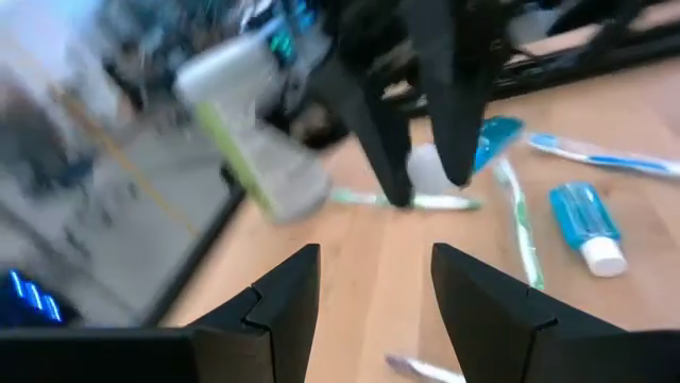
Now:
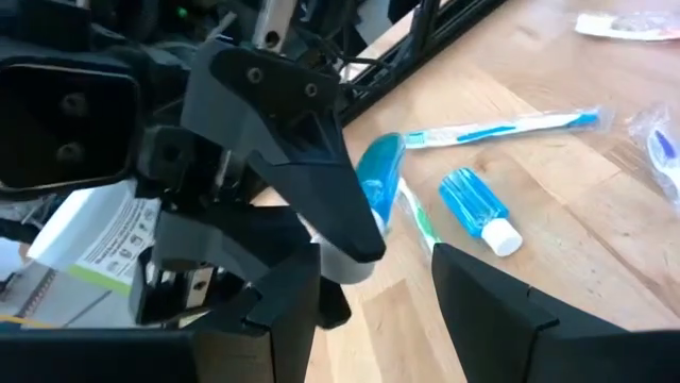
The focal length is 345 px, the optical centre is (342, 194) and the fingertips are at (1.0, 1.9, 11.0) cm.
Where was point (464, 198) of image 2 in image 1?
[576, 208]
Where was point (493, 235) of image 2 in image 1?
[594, 251]
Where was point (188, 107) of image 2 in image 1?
out of view
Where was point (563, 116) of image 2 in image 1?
out of view
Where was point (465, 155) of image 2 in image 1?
[593, 175]
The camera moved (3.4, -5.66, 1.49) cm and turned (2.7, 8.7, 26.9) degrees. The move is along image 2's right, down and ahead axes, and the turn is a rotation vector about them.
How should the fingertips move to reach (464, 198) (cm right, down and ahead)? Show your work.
In image 1: (576, 208)
Lens distortion: small
Corrected for the turn = (576, 208) rotated by (-2.7, -8.7, -26.9) degrees = (494, 135)
Parallax in y = 135 - 198 = -63 px
Pixels from centre = 135 - 194 = -59 px
Depth = (focal length * move down - pixels from centre * move ahead) / parallax = (345 * (-5.66) - (-59) * 1.49) / (-63) = (-1952.7 - (-87.91)) / (-63) = -1864.79 / (-63) = 29.6 cm
Right of the camera = (x - centre x) * depth / focal length = (464 - 342) * 29.6 / 345 = 10.5 cm
Down from the camera = (y - centre y) * depth / focal length = (198 - 194) * 29.6 / 345 = 0.3 cm
Offset = (right, down, depth) - fingertips = (10.5, 0.3, 29.6) - (1.0, 1.9, 11.0) = (9.5, -1.6, 18.6) cm
Between the fingers? no
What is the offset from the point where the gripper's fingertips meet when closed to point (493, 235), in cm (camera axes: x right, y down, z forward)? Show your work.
In image 1: (594, 251)
Lens distortion: small
Corrected for the turn = (594, 251) rotated by (-2.7, -8.7, -26.9) degrees = (525, 163)
Parallax in y = 163 - 235 = -72 px
Pixels from centre = 163 - 194 = -31 px
Depth = (focal length * move down - pixels from centre * move ahead) / parallax = (345 * (-5.66) - (-31) * 1.49) / (-72) = (-1952.7 - (-46.19)) / (-72) = -1906.51 / (-72) = 26.5 cm
Right of the camera = (x - centre x) * depth / focal length = (493 - 342) * 26.5 / 345 = 11.6 cm
Down from the camera = (y - centre y) * depth / focal length = (235 - 194) * 26.5 / 345 = 3.1 cm
Offset = (right, down, depth) - fingertips = (11.6, 3.1, 26.5) - (1.0, 1.9, 11.0) = (10.6, 1.2, 15.5) cm
Between the fingers? no
